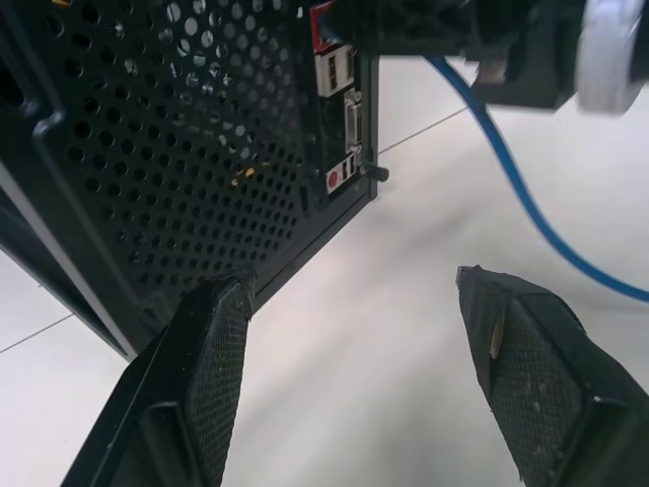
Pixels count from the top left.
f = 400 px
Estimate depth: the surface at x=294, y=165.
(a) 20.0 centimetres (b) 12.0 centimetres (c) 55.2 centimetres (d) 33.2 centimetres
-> a
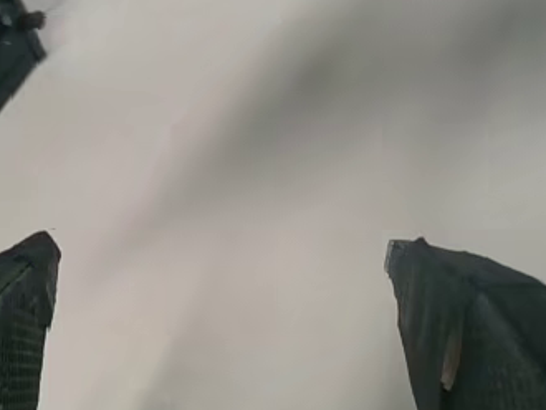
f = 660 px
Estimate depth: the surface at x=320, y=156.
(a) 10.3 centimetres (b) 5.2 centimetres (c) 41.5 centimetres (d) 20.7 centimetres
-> d
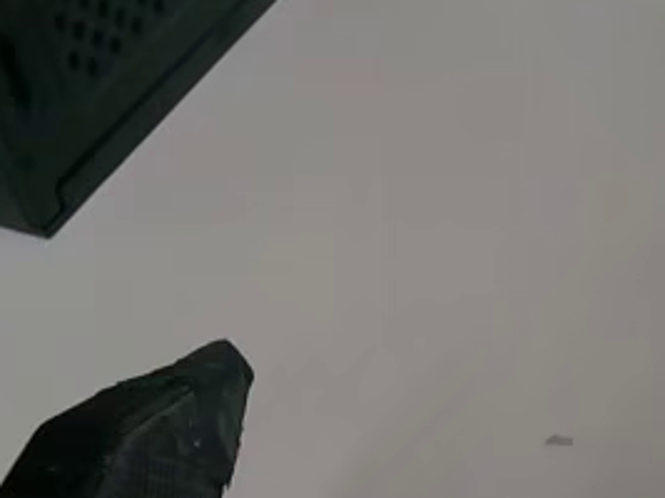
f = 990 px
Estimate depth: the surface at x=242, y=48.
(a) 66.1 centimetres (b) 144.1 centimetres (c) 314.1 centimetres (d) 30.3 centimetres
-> d
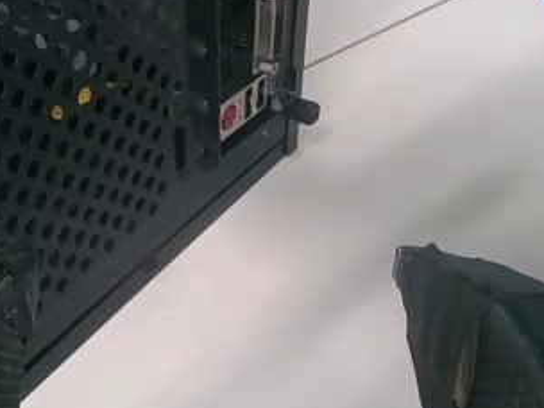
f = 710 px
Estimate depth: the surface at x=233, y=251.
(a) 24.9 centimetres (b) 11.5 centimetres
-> a
